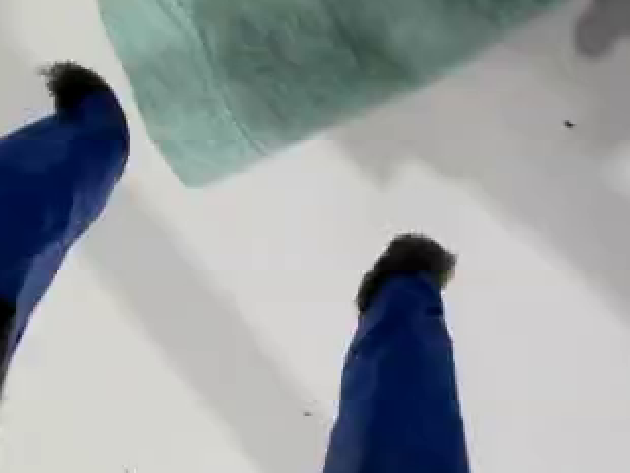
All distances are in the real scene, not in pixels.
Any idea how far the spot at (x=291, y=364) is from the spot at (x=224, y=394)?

0.027 m

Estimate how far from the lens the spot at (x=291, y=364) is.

0.235 m

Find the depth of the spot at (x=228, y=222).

0.222 m

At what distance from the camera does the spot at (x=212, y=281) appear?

0.234 m

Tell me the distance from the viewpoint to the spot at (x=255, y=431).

0.253 m

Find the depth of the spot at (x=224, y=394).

0.253 m

